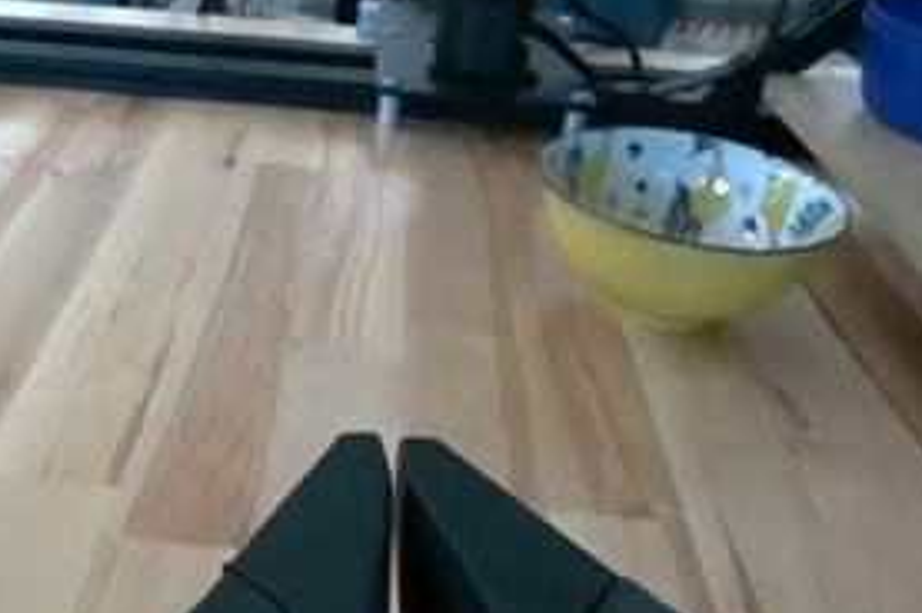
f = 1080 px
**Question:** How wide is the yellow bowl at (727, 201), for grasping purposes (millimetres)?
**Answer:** 106 millimetres.

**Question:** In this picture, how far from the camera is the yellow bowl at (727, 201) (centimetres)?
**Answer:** 45.5 centimetres.

